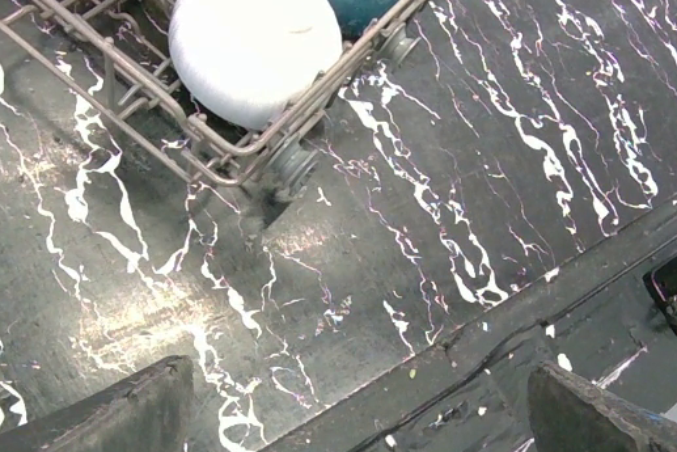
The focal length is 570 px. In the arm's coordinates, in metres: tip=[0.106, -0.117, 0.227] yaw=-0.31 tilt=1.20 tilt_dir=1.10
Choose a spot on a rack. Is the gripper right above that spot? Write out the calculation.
Rack: at (236, 153)
Where the gripper would land: (222, 427)
Offset right in the picture ≈ -0.018 m, ignoring height (the point only appears right of the landing spot because of the viewpoint)
Offset up in the picture ≈ 0.126 m
Picture right, in the arm's axes = (cos(yaw), sin(yaw)) = (cos(-0.31), sin(-0.31)) = (0.952, -0.305)
Picture up, in the arm's axes = (-sin(yaw), cos(yaw)) = (0.305, 0.952)
Move = offset right × picture right + offset up × picture up = -0.018 × (0.952, -0.305) + 0.126 × (0.305, 0.952) = (0.021, 0.125) m
Target = tip + move = (0.106, -0.117) + (0.021, 0.125) = (0.127, 0.008) m
Distance to move = √(0.021² + 0.125²) = 0.127 m
Lined up (within 0.02 m)? 0.127 ≥ 0.02, so no
